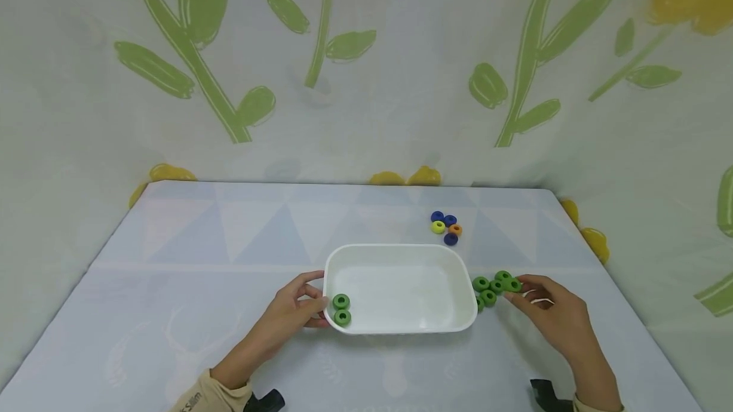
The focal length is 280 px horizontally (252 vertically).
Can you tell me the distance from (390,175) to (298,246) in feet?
0.978

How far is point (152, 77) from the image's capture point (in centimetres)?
49.5

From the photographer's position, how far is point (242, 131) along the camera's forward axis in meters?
0.584

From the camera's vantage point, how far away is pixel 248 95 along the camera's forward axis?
1.721ft

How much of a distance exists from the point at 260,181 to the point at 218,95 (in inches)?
9.07

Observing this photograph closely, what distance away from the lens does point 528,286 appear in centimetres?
45.4

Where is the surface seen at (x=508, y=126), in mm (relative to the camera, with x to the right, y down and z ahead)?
(313, -194, 611)

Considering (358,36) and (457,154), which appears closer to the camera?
(358,36)

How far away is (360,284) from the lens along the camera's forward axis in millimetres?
494

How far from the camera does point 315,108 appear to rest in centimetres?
55.7

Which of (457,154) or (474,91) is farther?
(457,154)

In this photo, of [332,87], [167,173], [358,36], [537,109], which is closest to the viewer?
[358,36]

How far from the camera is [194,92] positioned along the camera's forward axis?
0.513 meters

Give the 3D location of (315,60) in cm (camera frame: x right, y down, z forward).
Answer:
(-8.9, -28.2, 48.4)

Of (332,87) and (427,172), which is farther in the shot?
(427,172)

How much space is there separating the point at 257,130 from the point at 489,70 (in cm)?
47.3

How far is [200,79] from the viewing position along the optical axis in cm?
49.3

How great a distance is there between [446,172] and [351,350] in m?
0.490

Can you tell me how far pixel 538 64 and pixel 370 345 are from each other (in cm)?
62.1

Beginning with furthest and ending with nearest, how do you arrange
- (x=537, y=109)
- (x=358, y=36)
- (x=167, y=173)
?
(x=167, y=173) > (x=537, y=109) > (x=358, y=36)

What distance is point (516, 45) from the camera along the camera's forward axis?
48.3cm

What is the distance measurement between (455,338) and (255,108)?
59.1cm

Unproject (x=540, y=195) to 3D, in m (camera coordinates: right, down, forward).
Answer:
(0.446, -0.029, 0.715)
